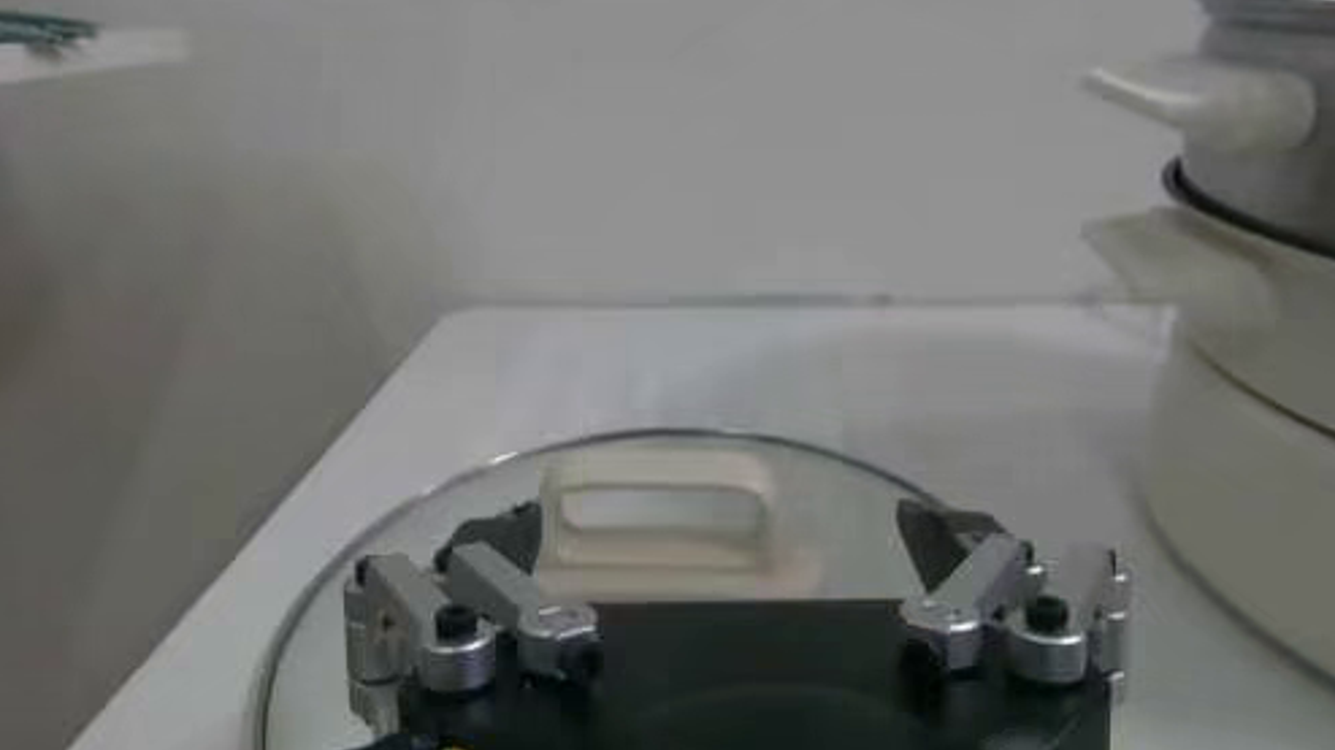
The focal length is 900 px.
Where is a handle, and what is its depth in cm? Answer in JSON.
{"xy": [1238, 109], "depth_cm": 27.3}
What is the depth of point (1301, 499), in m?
0.283
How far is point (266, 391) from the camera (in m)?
0.740
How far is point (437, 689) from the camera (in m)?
0.149
